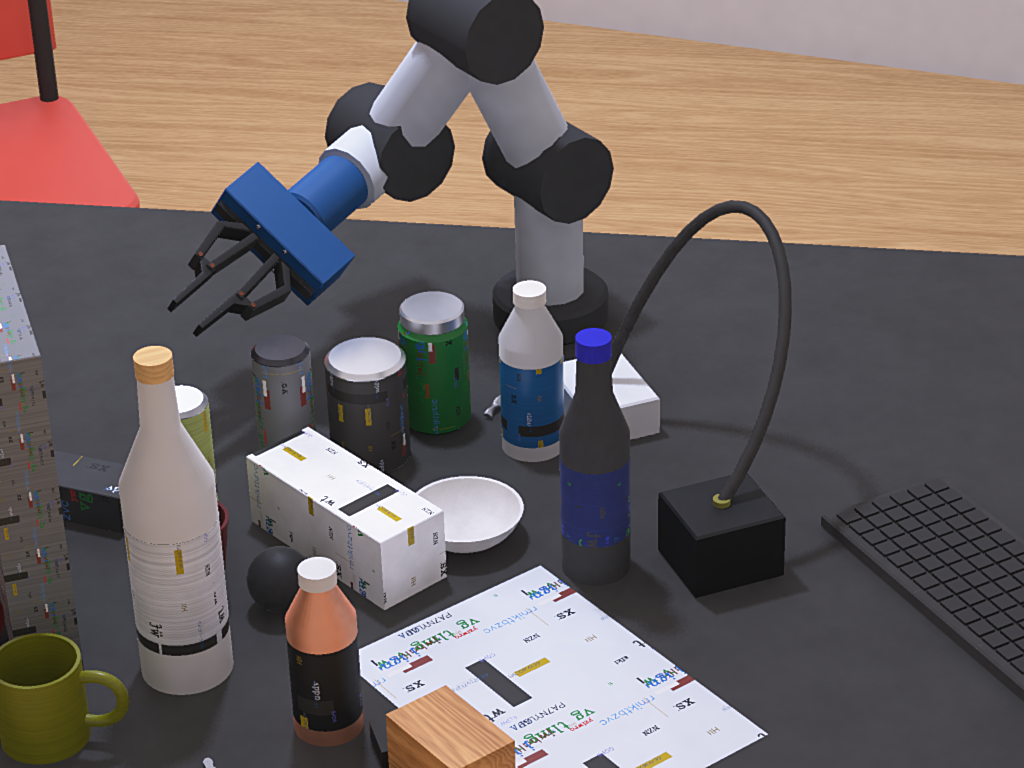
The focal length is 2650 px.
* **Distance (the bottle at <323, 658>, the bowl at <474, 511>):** 0.3 metres
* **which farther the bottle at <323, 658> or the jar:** The jar
